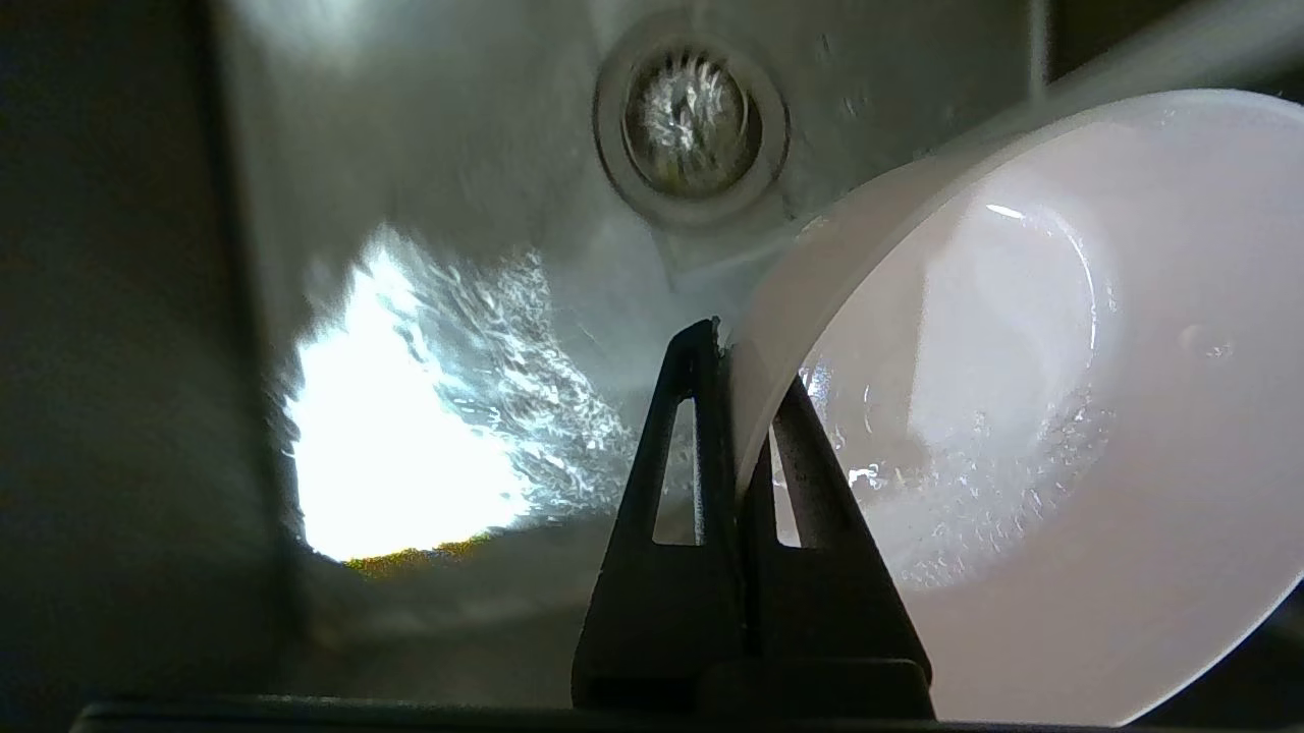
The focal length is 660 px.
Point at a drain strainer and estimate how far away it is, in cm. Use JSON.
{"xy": [692, 123], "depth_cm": 36.9}
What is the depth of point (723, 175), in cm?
37.6
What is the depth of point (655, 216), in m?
0.371
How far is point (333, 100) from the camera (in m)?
0.326
